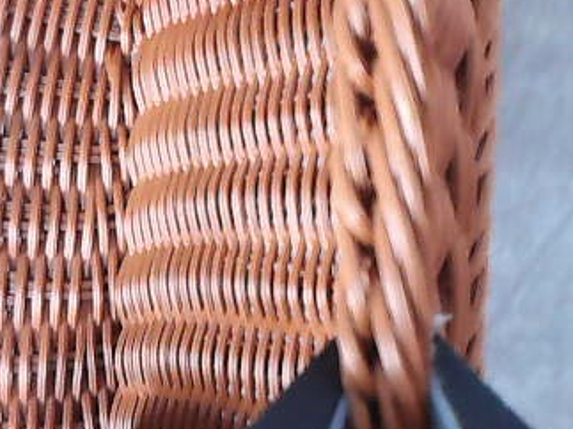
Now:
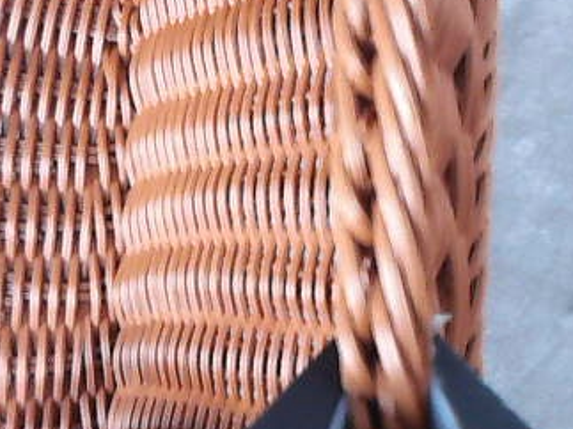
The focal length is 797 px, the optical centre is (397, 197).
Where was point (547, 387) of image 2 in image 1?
[563, 261]
